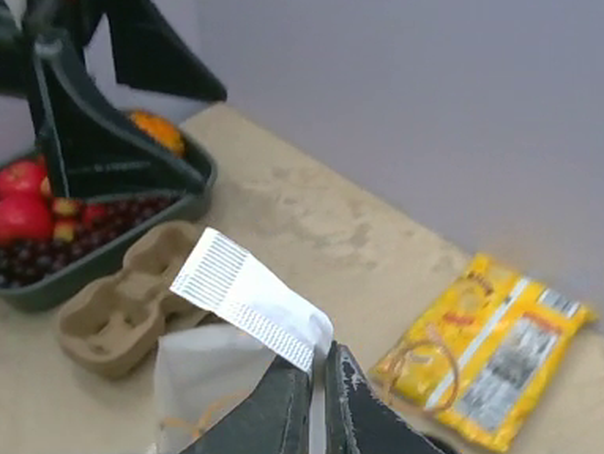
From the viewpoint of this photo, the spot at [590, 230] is 67.6 cm away.
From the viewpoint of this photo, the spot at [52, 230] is 84.9 cm away.
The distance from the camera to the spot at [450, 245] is 84.9 cm.
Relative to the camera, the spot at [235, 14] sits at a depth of 96.3 cm.
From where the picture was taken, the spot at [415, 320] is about 76.1 cm away.
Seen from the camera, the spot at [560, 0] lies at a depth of 58.2 cm.
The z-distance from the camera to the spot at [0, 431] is 67.9 cm.
